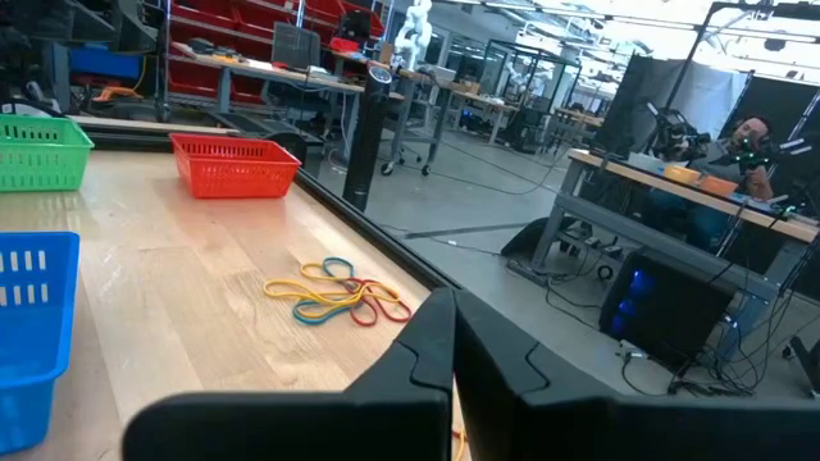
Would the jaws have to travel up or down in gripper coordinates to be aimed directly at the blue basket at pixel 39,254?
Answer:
down
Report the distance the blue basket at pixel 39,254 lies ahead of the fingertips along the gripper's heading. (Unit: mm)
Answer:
160 millimeters
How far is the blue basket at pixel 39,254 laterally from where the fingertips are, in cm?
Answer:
26.5 centimeters left
